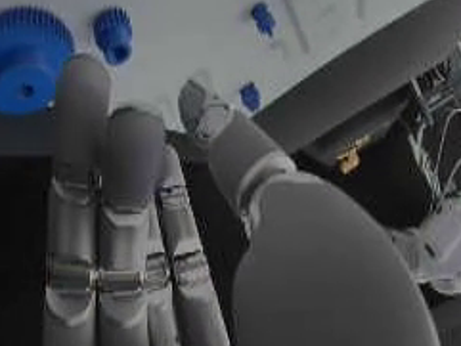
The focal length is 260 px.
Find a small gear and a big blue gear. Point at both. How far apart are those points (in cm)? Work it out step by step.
Small gear: pixel (115, 33), depth ≈ 11.8 cm
Big blue gear: pixel (23, 60), depth ≈ 9.3 cm
Gap in the image plane ≈ 4.3 cm
Depth gap = 11.8 - 9.3 = 2.5 cm
Total distance = √(gap in the image plane² + depth gap²) = √(4.3² + 2.5²) = 5.0 cm
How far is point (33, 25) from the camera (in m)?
0.09
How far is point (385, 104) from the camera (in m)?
1.24
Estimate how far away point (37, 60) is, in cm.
9.8
